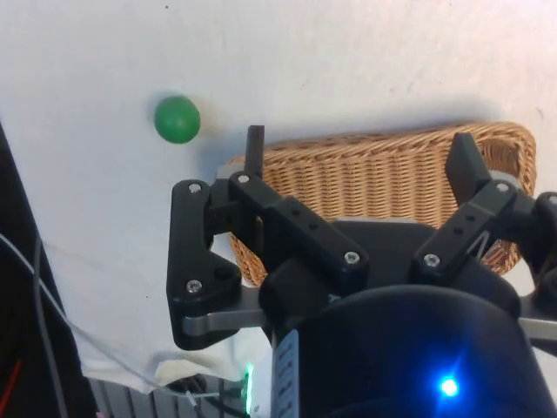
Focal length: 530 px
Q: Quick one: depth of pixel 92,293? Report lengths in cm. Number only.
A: 73
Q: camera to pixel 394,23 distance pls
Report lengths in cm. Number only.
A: 45
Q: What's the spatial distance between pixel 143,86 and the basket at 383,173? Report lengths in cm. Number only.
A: 25
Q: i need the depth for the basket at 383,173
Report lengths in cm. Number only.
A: 55
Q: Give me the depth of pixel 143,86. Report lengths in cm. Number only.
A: 50
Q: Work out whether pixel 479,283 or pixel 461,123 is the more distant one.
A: pixel 461,123
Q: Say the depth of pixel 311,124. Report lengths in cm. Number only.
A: 53
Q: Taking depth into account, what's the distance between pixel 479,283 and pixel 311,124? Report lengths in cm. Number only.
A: 41
